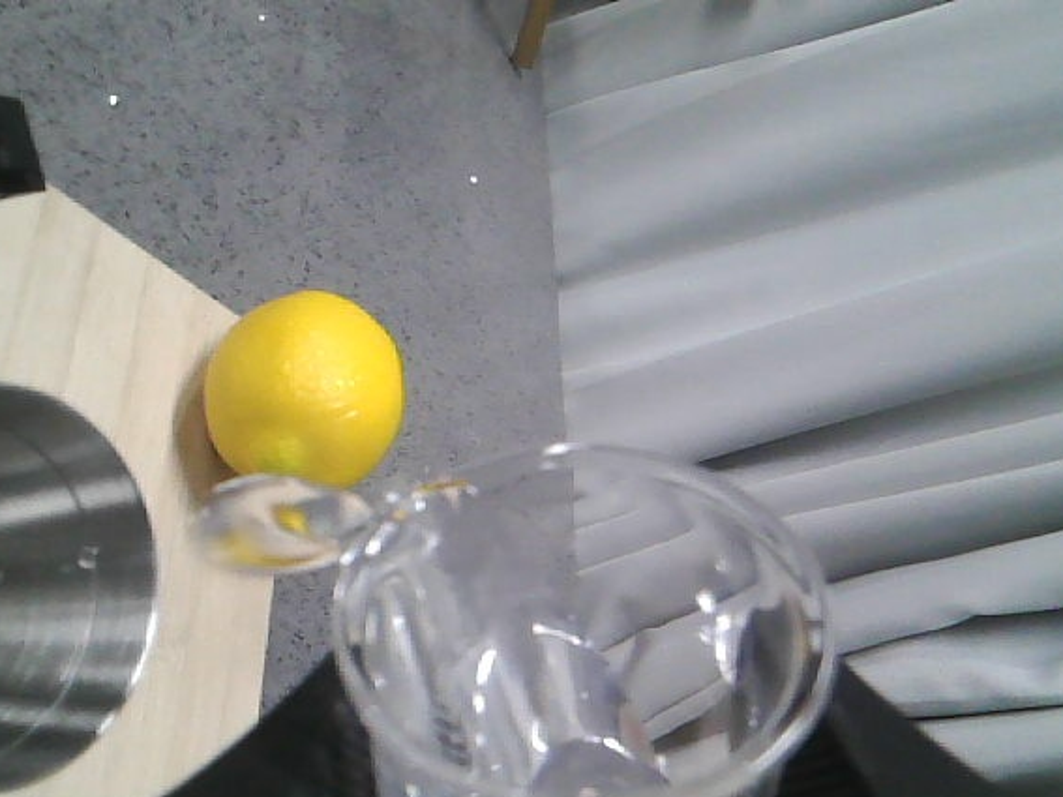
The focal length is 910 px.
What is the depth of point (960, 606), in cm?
52.9
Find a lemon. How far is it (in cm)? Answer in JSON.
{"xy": [306, 375], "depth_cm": 29.6}
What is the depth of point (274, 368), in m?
0.295
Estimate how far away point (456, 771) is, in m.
0.074
